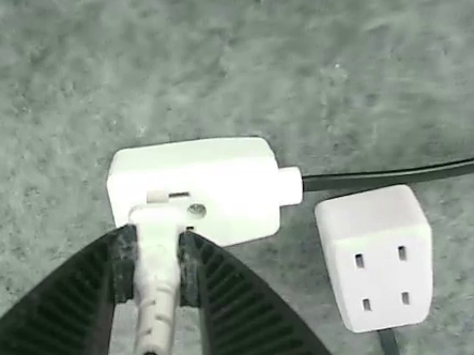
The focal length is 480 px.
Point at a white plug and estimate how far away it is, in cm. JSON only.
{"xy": [377, 236], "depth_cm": 14.3}
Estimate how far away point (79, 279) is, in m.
0.11
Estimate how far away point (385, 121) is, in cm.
15.1
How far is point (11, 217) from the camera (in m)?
0.17
